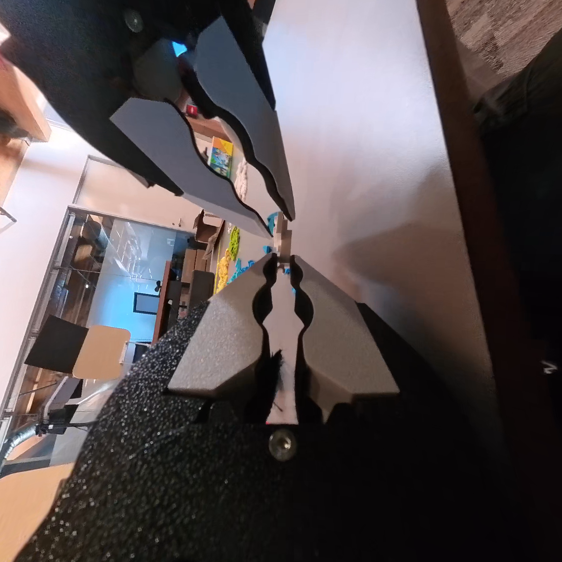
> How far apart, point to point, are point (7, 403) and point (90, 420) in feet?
A straight line from point (7, 403) to point (90, 420) would be 3 ft long.
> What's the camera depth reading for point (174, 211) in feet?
The camera sees point (174, 211) at a depth of 14 ft.
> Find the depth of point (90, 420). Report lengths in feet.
From the lens, point (90, 420) is about 10 ft away.
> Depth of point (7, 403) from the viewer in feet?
The distance between the lens and point (7, 403) is 9 ft.
